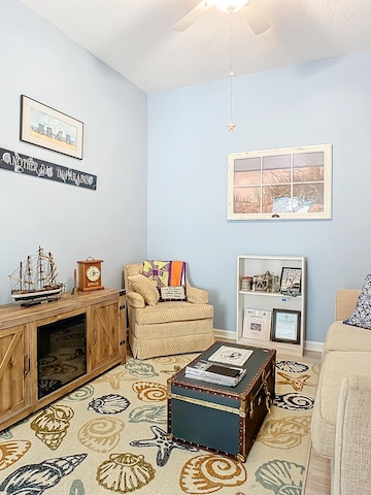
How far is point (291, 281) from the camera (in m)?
3.416
